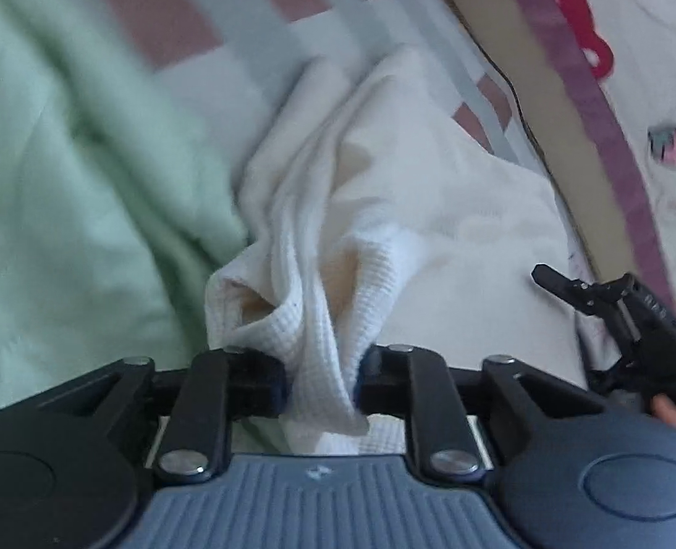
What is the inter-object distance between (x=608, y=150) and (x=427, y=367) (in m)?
0.627

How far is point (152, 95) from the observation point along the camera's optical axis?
0.504 feet

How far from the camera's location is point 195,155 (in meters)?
0.164

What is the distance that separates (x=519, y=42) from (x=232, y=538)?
649 mm

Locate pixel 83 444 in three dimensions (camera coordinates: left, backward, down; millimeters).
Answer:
(40, -61, 28)

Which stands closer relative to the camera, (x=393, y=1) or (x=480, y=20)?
(x=393, y=1)

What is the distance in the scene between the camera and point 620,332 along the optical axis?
0.287m

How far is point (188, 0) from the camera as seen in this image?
209mm

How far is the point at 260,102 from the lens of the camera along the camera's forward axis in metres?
0.233

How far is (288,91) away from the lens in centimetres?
25.2

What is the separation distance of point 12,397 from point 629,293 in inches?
13.14

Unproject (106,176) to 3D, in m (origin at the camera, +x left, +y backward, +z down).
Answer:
(0.079, -0.141, -0.032)

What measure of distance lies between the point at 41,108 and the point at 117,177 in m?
0.037

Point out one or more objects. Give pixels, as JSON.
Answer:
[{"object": "white waffle-knit garment", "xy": [328, 236]}]

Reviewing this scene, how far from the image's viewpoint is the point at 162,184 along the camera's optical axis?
0.148 m

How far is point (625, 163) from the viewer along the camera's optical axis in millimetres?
565

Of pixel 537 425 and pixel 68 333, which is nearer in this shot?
pixel 537 425

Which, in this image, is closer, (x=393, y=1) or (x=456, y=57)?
(x=393, y=1)
